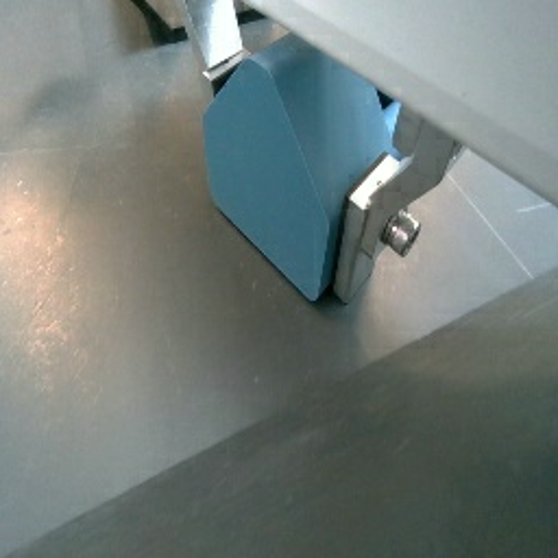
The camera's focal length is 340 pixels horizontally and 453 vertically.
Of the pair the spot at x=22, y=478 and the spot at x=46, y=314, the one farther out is the spot at x=46, y=314.
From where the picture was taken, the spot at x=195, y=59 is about 0.216 meters away.
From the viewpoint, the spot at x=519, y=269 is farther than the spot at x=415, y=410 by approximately 0.058 meters.
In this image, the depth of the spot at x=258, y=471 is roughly 0.082 meters.
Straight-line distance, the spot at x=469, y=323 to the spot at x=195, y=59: 0.194 meters.
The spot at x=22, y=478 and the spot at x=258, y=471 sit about 0.078 meters from each other.
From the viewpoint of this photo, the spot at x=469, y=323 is 0.113 meters away.
